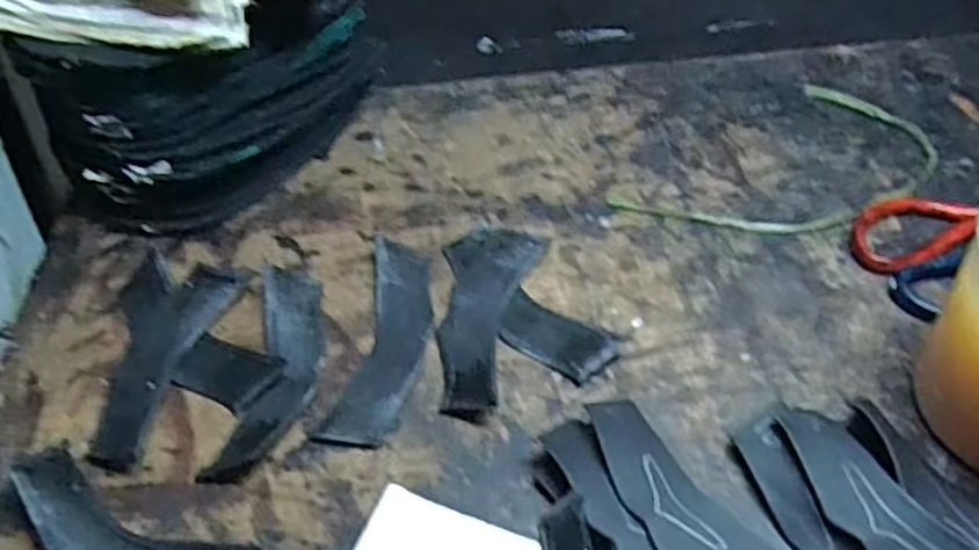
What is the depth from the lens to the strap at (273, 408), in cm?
45.2
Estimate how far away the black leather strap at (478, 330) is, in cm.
47.9
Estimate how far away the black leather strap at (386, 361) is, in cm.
46.4
